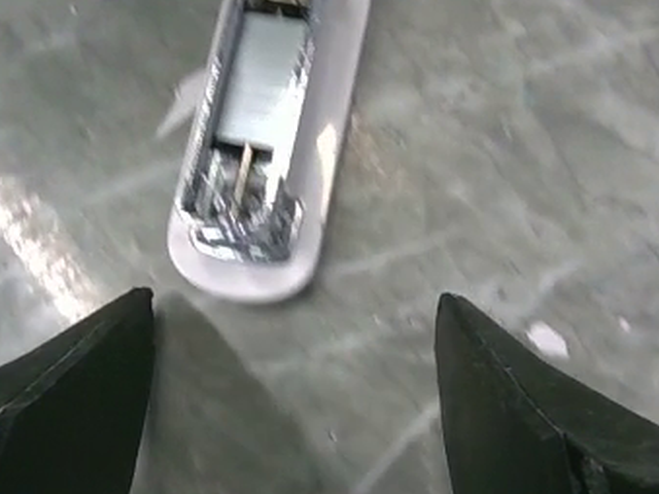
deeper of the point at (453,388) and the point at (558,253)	point at (558,253)
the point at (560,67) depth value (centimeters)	16.0
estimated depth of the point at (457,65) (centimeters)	16.1
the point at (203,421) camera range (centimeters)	15.2
